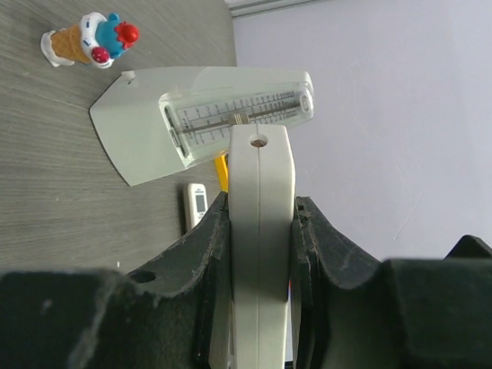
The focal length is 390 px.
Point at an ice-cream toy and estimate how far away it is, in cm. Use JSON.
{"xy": [96, 40], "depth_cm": 29.2}
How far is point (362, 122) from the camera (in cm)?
88.7
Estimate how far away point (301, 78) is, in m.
0.366
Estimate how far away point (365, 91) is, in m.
0.894
